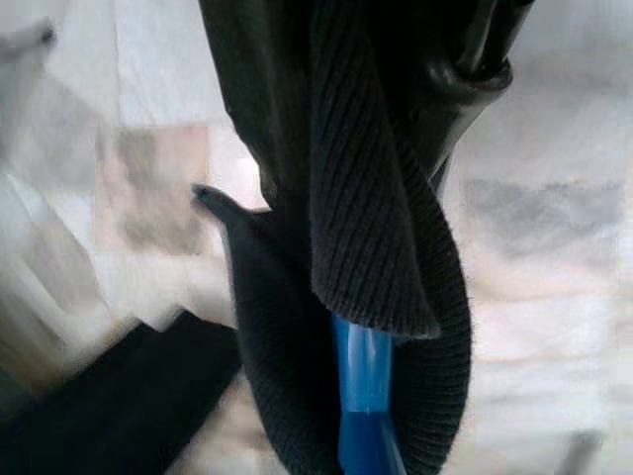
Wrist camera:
In this photo, of pixel (x=495, y=405) and pixel (x=471, y=220), the one closer to the camera is pixel (x=471, y=220).
The actual distance between pixel (x=16, y=72) and pixel (x=104, y=238) is close to 42.8 centimeters.
The 3D distance between pixel (x=495, y=405) and pixel (x=502, y=290) comes to 28.7 centimeters.
Of pixel (x=510, y=114) and pixel (x=16, y=72), the one nearer the lens is pixel (x=510, y=114).
Seen from the camera, pixel (x=554, y=163) lies at a depth of 63.9 centimeters.
